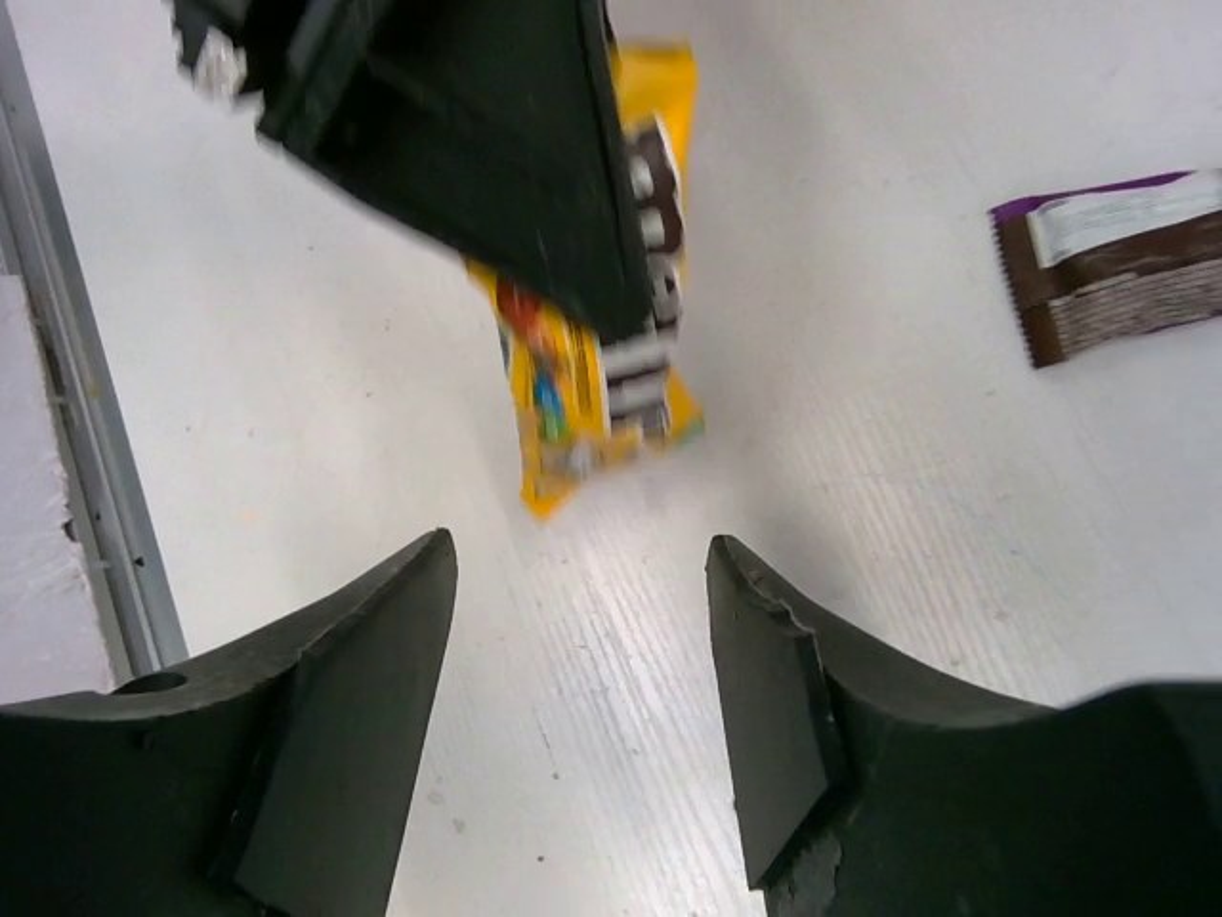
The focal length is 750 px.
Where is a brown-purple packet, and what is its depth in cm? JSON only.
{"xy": [1110, 262], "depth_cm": 24.9}
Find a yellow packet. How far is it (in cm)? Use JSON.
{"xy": [596, 405], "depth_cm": 18.0}
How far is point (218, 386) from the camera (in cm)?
36.5
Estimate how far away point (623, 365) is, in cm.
17.1
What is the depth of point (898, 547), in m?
0.27
